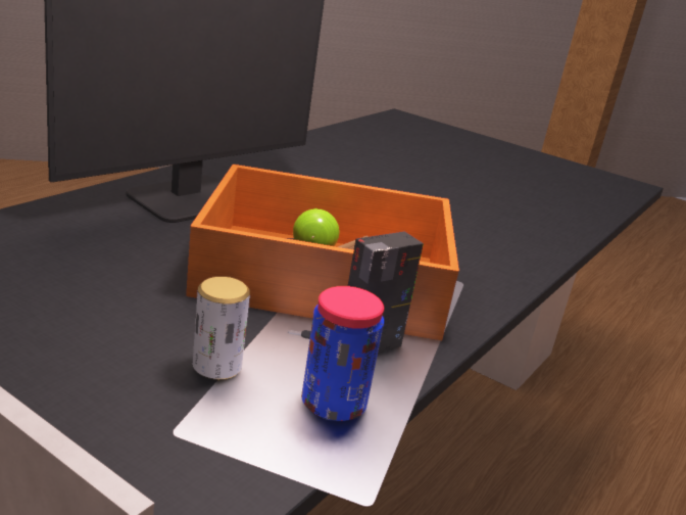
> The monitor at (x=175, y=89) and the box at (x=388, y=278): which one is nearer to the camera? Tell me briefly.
The nearer one is the box.
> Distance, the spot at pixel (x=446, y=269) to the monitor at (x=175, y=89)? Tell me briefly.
I'd say 62.5 centimeters.
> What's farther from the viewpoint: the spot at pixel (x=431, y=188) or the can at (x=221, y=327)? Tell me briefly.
The spot at pixel (x=431, y=188) is deeper.
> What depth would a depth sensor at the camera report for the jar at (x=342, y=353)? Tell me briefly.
Depth: 87.9 centimeters.
